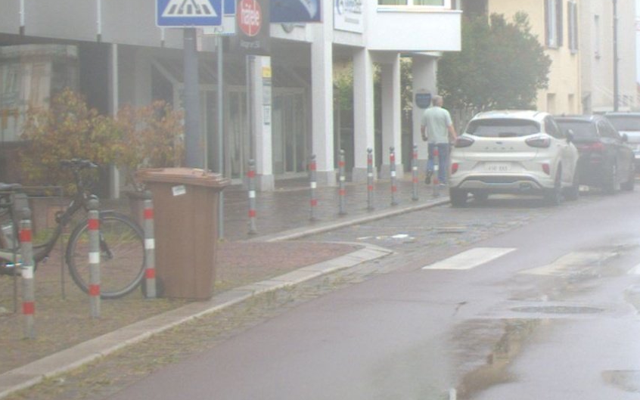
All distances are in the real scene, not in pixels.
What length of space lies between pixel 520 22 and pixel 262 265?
128 ft

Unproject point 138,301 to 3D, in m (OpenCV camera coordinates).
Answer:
(-1.47, 0.82, 21.01)

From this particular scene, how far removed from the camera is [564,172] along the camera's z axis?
4115cm

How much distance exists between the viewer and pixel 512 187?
4143 centimetres

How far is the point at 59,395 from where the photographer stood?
48.5 feet

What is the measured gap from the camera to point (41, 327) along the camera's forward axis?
17.2 metres

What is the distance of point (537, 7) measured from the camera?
238 ft

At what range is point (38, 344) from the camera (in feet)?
56.8

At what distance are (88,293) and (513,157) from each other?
2027 centimetres

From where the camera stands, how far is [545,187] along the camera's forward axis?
41.5 m

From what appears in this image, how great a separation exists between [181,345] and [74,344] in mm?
887

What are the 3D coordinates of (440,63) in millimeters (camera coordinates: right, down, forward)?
(2974, -3362, 64009)

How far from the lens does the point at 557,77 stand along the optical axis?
64206 millimetres

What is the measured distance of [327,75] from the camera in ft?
201

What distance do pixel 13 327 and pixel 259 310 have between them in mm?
2936

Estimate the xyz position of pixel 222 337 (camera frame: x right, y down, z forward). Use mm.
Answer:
(-698, 977, 18580)
